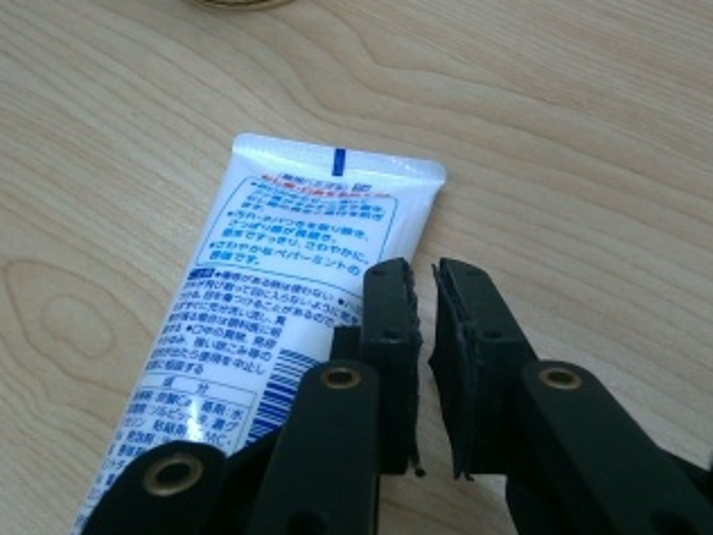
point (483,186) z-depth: 13.7 cm
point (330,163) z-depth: 13.7 cm
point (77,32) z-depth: 18.5 cm
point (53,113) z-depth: 16.8 cm
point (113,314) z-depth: 13.3 cm
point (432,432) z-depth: 11.0 cm
